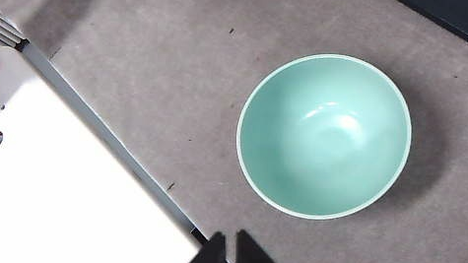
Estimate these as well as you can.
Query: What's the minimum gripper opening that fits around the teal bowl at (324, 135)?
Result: About 123 mm, judging by the image.
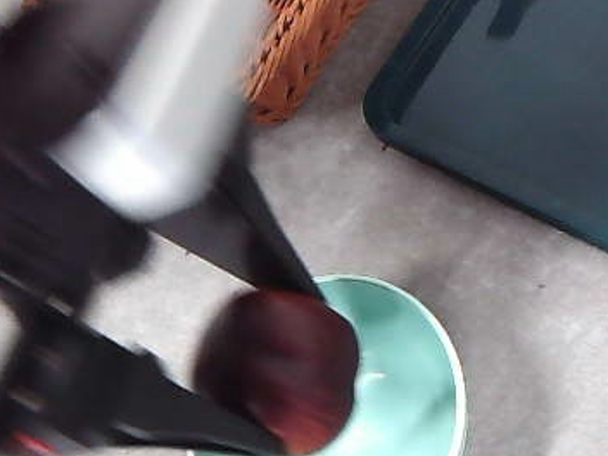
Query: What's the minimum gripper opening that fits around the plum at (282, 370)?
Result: About 53 mm, judging by the image.
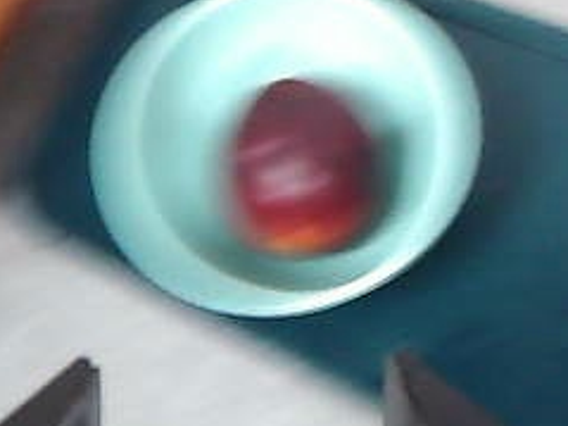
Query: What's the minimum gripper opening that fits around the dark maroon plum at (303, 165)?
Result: About 48 mm, judging by the image.
